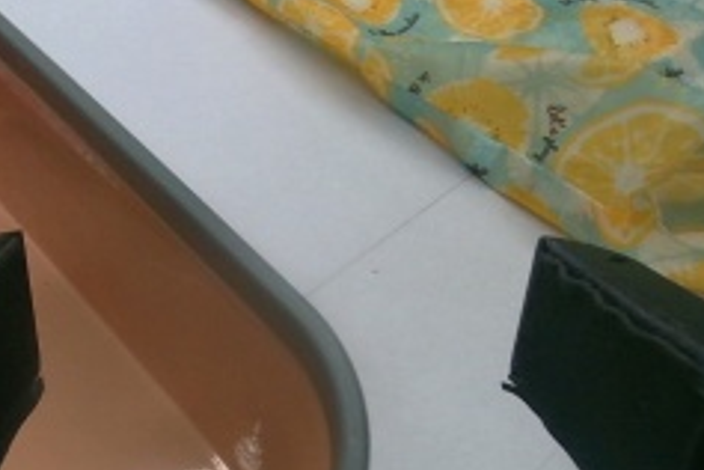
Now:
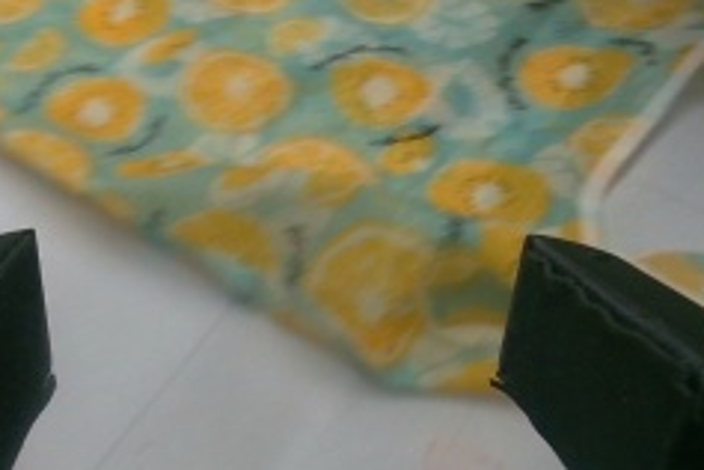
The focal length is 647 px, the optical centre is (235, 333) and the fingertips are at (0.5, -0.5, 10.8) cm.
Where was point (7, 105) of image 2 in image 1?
out of view
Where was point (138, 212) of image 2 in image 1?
[402, 75]
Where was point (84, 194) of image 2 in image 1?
[350, 56]
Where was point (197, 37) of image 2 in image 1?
out of view
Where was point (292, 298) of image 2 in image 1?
[534, 174]
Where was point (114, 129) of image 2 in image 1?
[374, 16]
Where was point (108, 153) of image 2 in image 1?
[370, 31]
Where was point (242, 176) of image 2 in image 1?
[517, 51]
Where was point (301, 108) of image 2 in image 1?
[551, 30]
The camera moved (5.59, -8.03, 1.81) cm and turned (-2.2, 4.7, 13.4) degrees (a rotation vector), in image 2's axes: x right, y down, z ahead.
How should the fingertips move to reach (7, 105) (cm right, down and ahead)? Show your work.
Match in image 1: out of view, so can't triangulate
Estimated depth ~ 28.4 cm
Right of the camera = (x - centre x) * depth / focal length = (7 - 235) * 28.4 / 647 = -10.0 cm
Down from the camera = (y - centre y) * depth / focal length = (105 - 333) * 28.4 / 647 = -10.0 cm
Offset = (right, down, depth) - fingertips = (-10.0, -10.0, 28.4) - (0.5, -0.5, 10.8) = (-10.5, -9.5, 17.6) cm
Between the fingers? no
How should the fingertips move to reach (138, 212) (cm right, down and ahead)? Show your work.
Match in image 1: (402, 75)
Lens distortion: small
Without the rotation = (402, 75) rotated by (2.2, -4.7, -13.4) degrees = (282, 24)
Parallax in y = 24 - 212 = -188 px
Pixels from centre = 24 - 333 = -309 px
Depth = (focal length * move down - pixels from centre * move ahead) / parallax = (647 * (-8.03) - (-309) * 1.81) / (-188) = (-5195.41 - (-559.29)) / (-188) = -4636.12 / (-188) = 24.7 cm
Right of the camera = (x - centre x) * depth / focal length = (138 - 235) * 24.7 / 647 = -3.7 cm
Down from the camera = (y - centre y) * depth / focal length = (212 - 333) * 24.7 / 647 = -4.6 cm
Offset = (right, down, depth) - fingertips = (-3.7, -4.6, 24.7) - (0.5, -0.5, 10.8) = (-4.2, -4.1, 13.9) cm
Between the fingers? no
